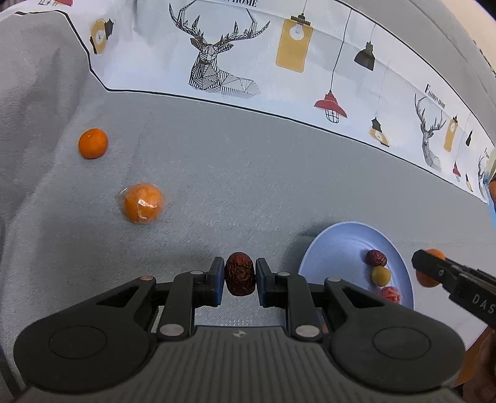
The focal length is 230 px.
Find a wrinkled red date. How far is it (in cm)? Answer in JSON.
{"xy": [240, 274], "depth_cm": 13.5}
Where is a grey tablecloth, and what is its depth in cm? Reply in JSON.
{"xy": [216, 174], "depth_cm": 27.6}
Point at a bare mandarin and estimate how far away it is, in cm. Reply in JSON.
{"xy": [93, 143], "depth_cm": 21.8}
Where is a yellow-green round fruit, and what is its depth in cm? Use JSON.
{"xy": [381, 275], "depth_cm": 25.3}
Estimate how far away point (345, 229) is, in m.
0.266
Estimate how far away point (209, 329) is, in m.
0.061
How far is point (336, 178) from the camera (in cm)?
33.5
